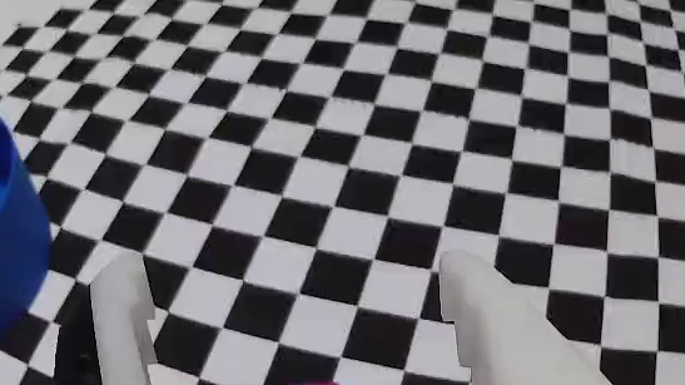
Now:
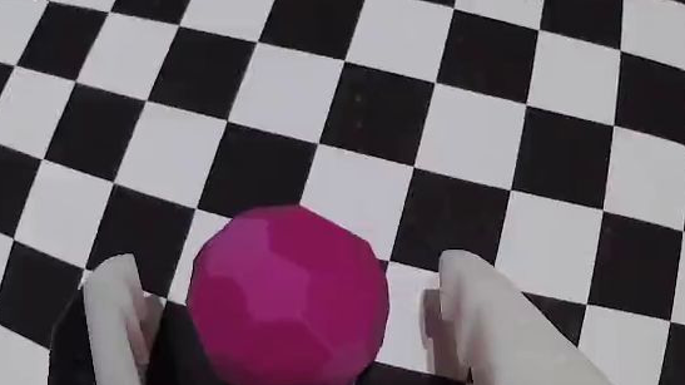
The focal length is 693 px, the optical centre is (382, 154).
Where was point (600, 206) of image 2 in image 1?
out of view
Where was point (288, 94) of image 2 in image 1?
[321, 327]
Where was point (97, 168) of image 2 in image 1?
[188, 367]
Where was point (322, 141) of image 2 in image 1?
[344, 355]
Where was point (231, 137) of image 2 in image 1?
[282, 352]
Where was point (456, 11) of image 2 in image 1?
[433, 272]
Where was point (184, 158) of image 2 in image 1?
[251, 364]
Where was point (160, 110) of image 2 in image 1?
[233, 334]
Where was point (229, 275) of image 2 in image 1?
out of view
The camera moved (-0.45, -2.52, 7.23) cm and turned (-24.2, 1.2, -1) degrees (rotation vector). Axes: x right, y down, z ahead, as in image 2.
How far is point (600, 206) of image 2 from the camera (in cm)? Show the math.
Match in image 1: out of view, so can't triangulate
Depth by eye ≈ 13.8 cm
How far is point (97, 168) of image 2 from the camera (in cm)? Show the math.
Match in image 1: (188, 367)
Lens distortion: too large to triangulate
Depth by eye ≈ 13.9 cm
